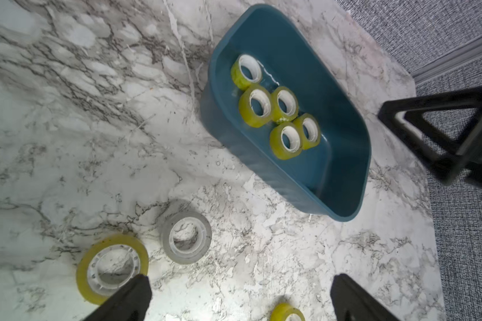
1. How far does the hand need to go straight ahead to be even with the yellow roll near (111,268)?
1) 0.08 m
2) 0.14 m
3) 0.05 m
3
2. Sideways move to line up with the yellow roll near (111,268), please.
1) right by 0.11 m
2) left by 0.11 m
2
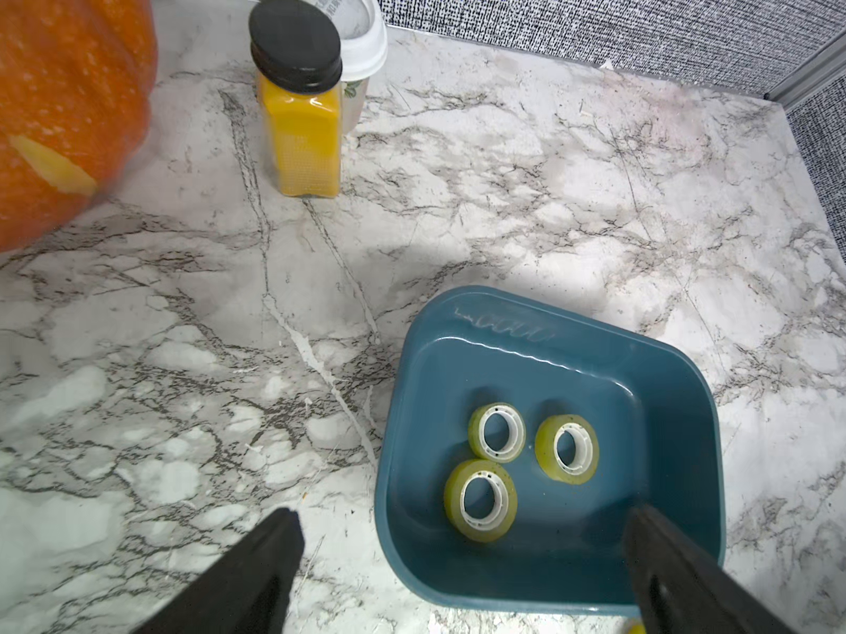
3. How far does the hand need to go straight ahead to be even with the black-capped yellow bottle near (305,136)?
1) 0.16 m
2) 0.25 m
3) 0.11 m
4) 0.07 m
1
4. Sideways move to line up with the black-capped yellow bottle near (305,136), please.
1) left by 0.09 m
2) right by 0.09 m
1
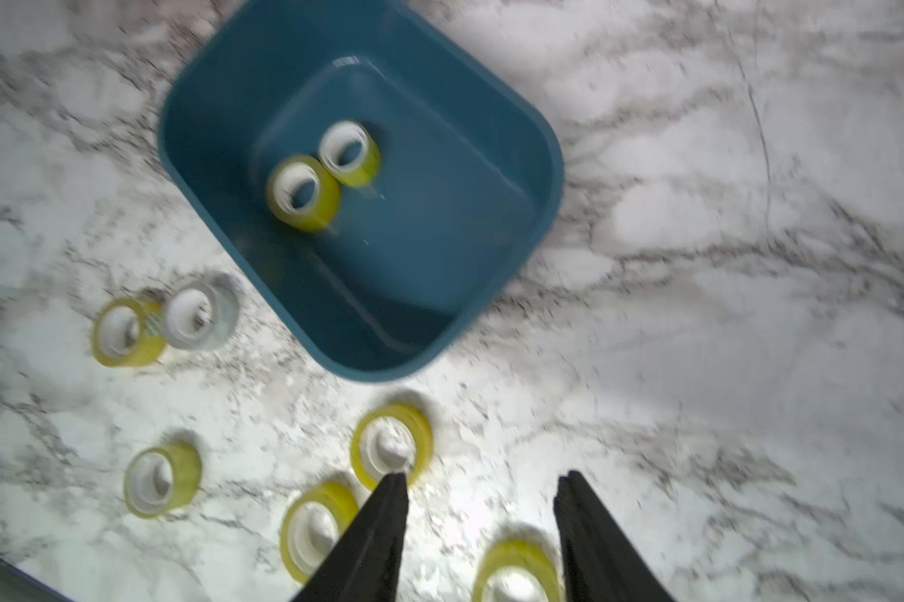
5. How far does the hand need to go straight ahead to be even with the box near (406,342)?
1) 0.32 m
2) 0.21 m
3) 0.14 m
3
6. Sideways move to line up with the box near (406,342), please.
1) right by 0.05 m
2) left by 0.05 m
2
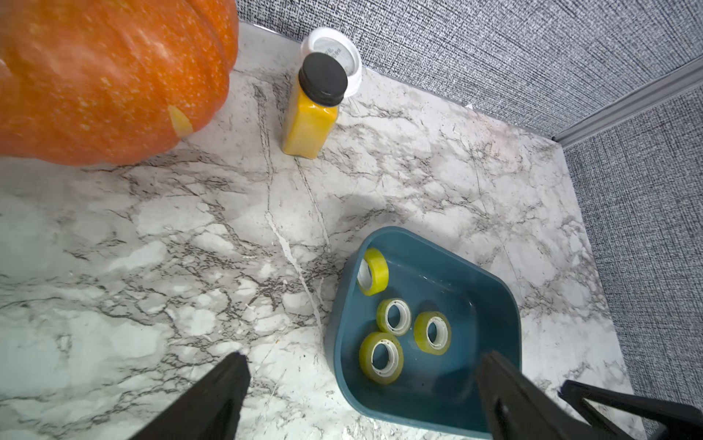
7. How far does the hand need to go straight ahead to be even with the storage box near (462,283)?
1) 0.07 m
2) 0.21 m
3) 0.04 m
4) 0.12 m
2
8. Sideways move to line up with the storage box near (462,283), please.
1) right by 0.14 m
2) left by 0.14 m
1
